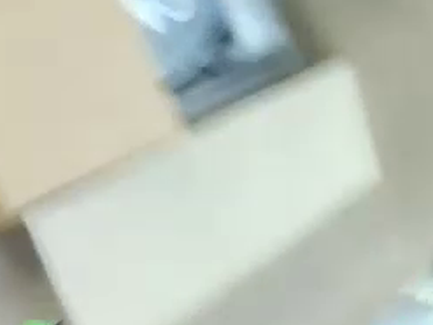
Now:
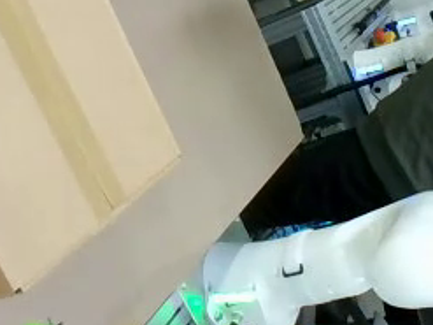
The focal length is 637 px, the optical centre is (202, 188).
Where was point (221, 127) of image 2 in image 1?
[423, 189]
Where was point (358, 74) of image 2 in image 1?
out of view
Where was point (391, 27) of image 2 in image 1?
out of view
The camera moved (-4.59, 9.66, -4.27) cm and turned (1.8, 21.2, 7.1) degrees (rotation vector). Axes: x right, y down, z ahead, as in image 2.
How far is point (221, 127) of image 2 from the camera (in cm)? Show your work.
Same point in image 1: (423, 189)
Lens distortion: too large to triangulate
Estimated depth ≈ 89.7 cm
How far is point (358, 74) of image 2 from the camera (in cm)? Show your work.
Same point in image 1: out of view, so can't triangulate
Estimated depth ≈ 186.7 cm
